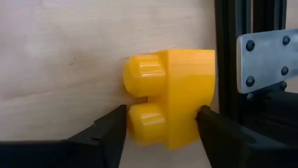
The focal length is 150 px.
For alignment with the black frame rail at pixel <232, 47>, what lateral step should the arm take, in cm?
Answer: It's 5.4 cm to the right.
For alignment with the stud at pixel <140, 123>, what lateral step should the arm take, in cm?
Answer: It's 1.6 cm to the left.
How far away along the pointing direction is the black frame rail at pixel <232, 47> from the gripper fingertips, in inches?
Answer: Looks like 0.9 in.
